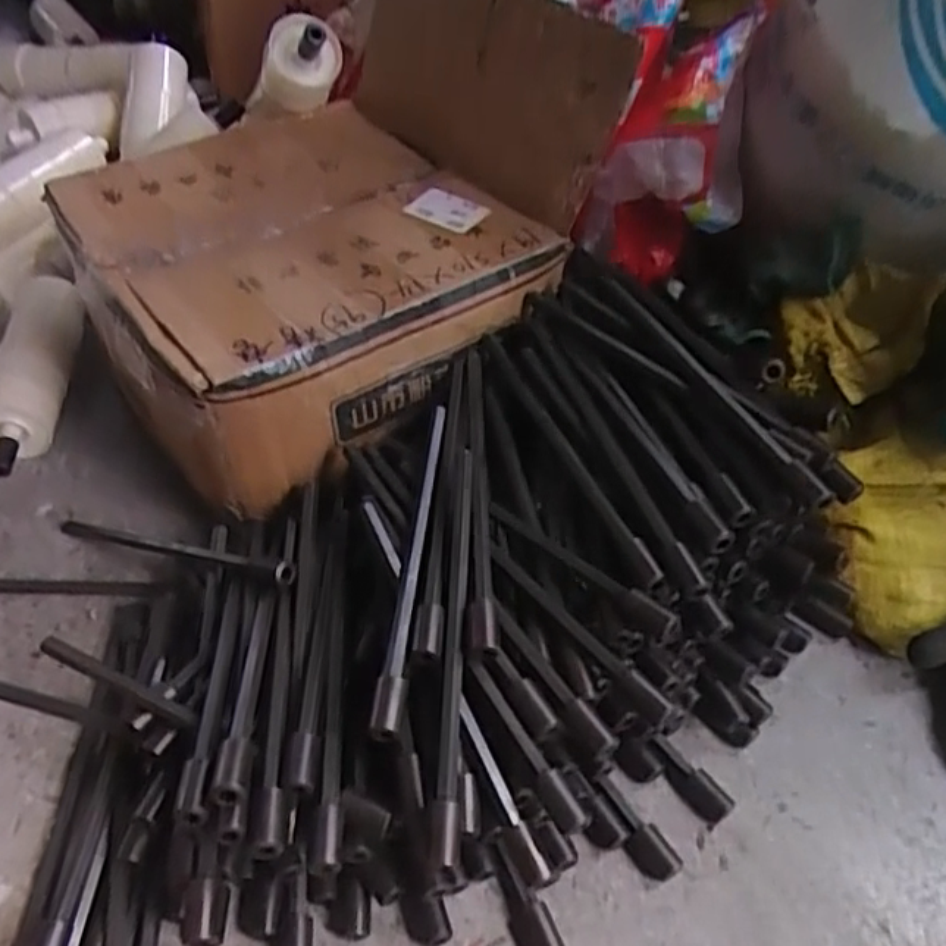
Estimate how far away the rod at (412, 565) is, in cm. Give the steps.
Edges: (442, 406), (381, 740)
True span ≈ 20.5 cm
Span in pixels = √((442 − 381)² + (740 − 406)²) = 340 px
Focal length ≈ 830 px
Depth = focal length × true span ÷ span in pixels = 830 × 20.5 ÷ 340 = 50.0 cm
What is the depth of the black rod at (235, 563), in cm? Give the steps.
Edges: (62, 532), (294, 576)
True span ≈ 16.5 cm
Span in pixels = √((294 − 62)² + (576 − 532)²) = 236 px
Depth = focal length × true span ÷ span in pixels = 830 × 16.5 ÷ 236 = 58.0 cm
